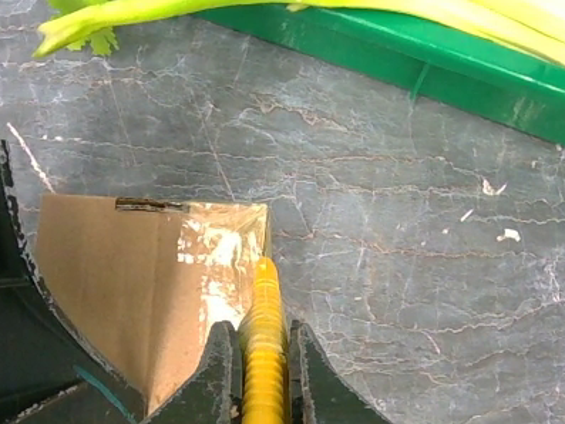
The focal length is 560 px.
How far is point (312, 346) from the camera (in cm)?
12.8
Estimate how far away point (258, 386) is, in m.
0.109
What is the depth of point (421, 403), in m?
0.255
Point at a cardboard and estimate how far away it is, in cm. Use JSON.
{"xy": [144, 273], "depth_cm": 21.6}
